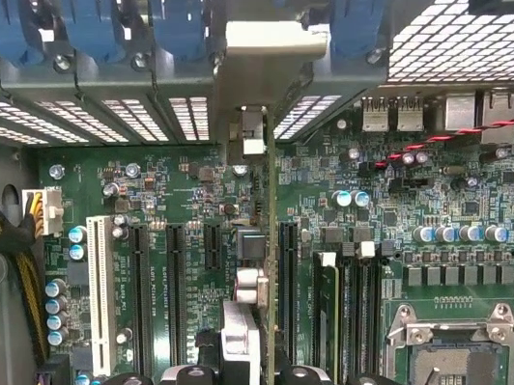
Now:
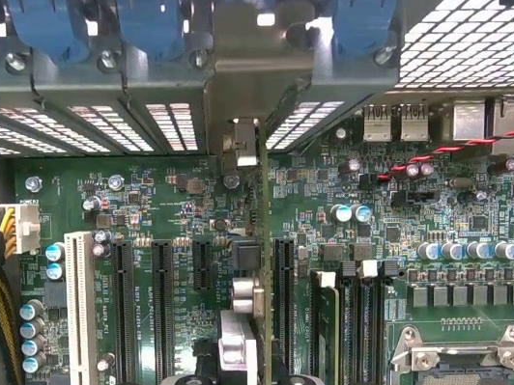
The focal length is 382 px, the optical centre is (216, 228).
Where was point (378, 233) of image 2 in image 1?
[376, 218]
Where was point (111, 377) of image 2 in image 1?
[128, 350]
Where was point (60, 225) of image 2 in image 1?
[81, 209]
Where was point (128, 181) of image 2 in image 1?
[144, 169]
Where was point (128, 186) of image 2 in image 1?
[143, 174]
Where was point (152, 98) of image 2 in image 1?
[175, 93]
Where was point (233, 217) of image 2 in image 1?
[241, 202]
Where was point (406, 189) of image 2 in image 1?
[402, 176]
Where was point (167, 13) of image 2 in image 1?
[193, 21]
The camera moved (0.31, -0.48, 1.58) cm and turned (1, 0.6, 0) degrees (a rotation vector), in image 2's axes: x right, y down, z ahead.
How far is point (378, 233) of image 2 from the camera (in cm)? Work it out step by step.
Same point in image 1: (376, 218)
Lens distortion: small
With the camera's turn undone = (376, 218) rotated by (-1, -0.6, 0) degrees = (371, 225)
Shift in y = 225 − 233 = -8 px, too small to triangulate
Depth by eye ≈ 19.7 cm
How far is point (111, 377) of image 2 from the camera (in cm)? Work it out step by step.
Same point in image 1: (128, 350)
Lens distortion: small
With the camera's turn undone = (128, 350) rotated by (-1, -0.6, 0) degrees = (123, 358)
Shift in y = 358 − 377 = -19 px
Pixels from centre = 358 − 228 = 130 px
Depth = (focal length × move down − pixels from centre × move ahead) ÷ shift = (382 × (-0.48) − 130 × 1.58) ÷ (-19) = (-183.36 − 205.4) ÷ (-19) = -388.76 ÷ (-19) = 20.5 cm
